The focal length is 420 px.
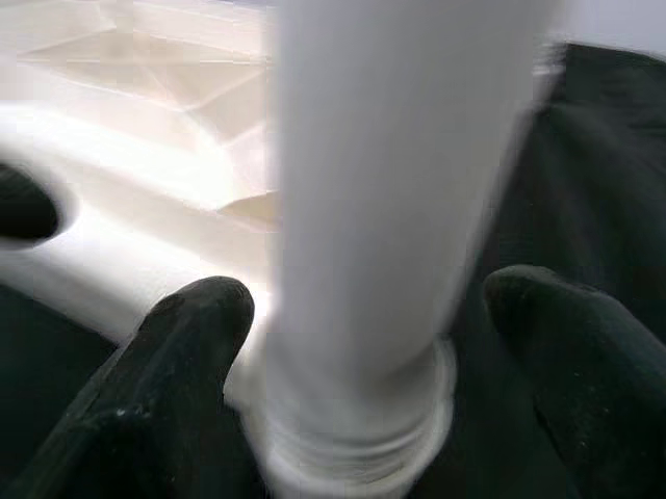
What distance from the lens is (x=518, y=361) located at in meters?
0.086

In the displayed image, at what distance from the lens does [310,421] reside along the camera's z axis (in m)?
0.089

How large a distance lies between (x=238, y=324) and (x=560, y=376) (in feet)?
0.196

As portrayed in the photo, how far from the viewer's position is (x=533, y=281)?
0.088 meters

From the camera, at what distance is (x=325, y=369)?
82mm

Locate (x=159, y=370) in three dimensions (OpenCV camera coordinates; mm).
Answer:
(-25, 18, 60)

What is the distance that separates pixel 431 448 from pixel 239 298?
57 millimetres

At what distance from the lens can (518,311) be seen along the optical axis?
0.287 ft

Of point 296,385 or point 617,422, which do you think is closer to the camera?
point 617,422

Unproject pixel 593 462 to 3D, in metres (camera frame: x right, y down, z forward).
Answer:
(0.040, 0.034, 0.064)

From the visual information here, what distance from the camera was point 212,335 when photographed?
0.075 m

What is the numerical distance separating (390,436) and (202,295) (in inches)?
1.95

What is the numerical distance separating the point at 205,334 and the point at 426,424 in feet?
0.177

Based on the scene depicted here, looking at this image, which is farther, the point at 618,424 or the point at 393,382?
the point at 393,382

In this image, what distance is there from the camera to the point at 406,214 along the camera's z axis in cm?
5.9

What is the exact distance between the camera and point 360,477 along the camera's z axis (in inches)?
3.58

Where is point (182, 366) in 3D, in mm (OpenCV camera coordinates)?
(-23, 19, 64)

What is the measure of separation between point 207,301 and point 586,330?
2.60 inches

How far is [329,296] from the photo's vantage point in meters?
0.072

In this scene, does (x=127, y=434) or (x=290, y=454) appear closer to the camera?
(x=127, y=434)
